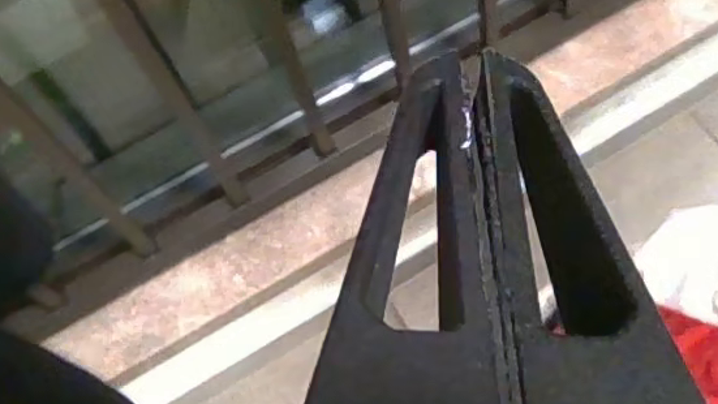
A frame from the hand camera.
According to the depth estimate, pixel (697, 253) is 92.5 centimeters from the camera.
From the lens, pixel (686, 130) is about 135.4 centimeters away.
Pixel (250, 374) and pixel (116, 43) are 61.3 centimeters apart.
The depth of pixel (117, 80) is 88.7 centimeters.
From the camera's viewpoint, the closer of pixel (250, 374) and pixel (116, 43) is pixel (116, 43).
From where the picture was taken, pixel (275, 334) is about 122.8 centimeters away.
